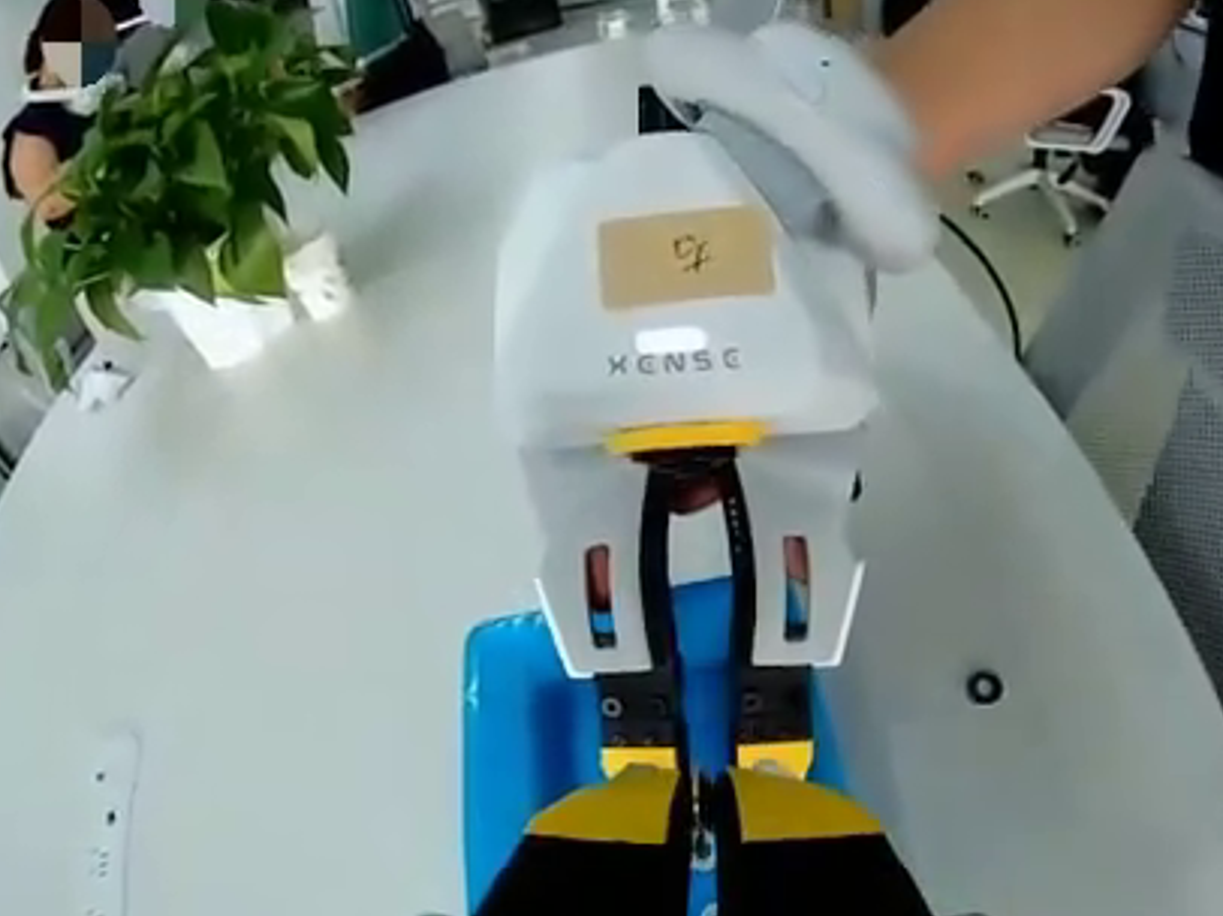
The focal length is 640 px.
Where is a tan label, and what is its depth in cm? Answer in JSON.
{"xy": [682, 254], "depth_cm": 8.9}
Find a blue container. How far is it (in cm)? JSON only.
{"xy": [528, 715], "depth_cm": 24.1}
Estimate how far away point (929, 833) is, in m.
0.198
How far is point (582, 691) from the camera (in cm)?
25.3
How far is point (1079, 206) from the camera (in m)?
1.851
